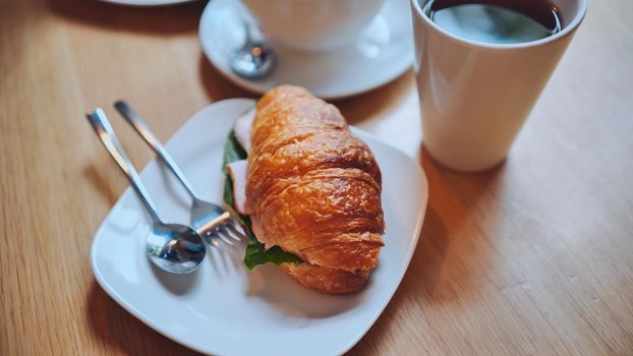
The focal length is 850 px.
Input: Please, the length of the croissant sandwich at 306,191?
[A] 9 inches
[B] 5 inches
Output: B
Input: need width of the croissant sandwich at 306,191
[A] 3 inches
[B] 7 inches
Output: A
